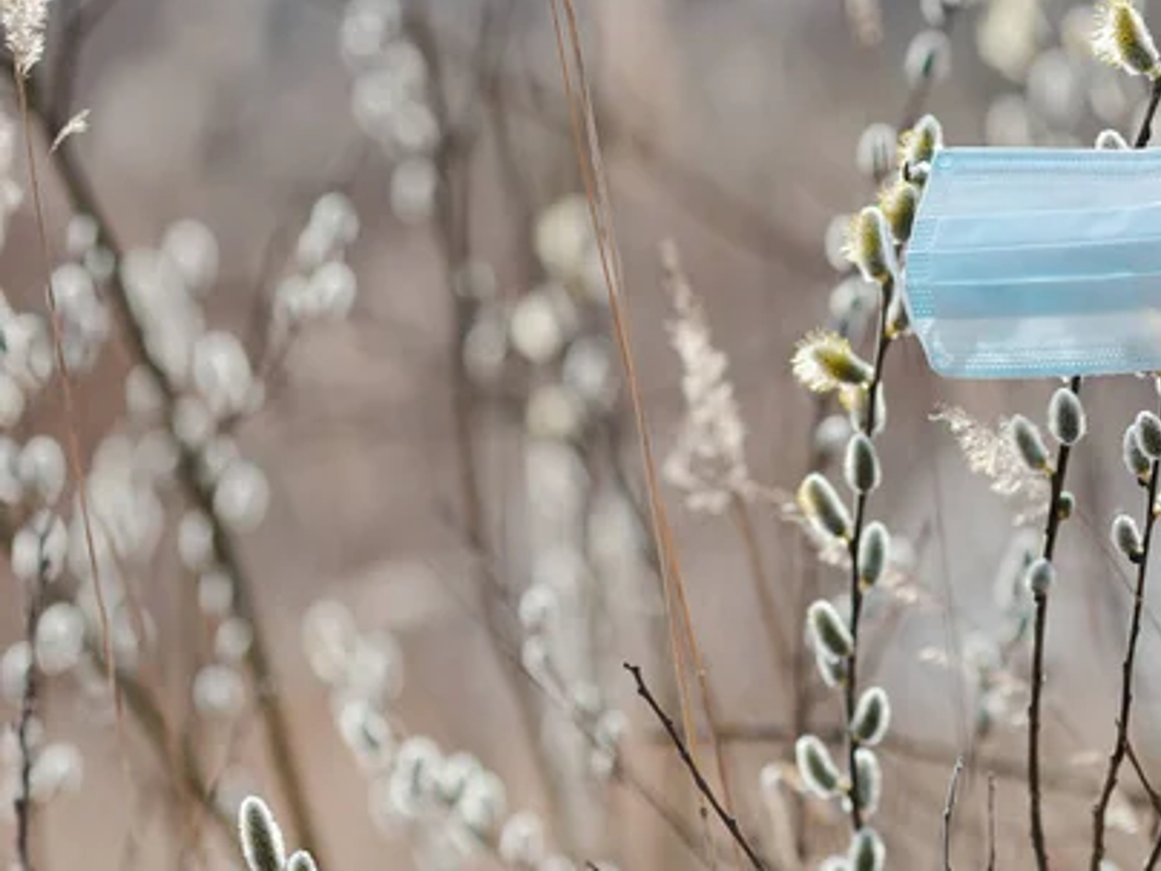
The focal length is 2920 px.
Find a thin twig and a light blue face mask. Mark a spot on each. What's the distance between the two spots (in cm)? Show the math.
Thin twig: at (857, 547), depth ≈ 127.1 cm
Light blue face mask: at (1116, 254), depth ≈ 130.8 cm
Gap in the image plane ≈ 17.3 cm
Depth gap = 130.8 − 127.1 = 3.7 cm
Distance = √(gap in the image plane² + depth gap²) = √(17.3² + 3.7²) = 17.7 cm
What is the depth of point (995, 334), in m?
1.319
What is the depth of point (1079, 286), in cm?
130.4
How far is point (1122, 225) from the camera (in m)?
1.306
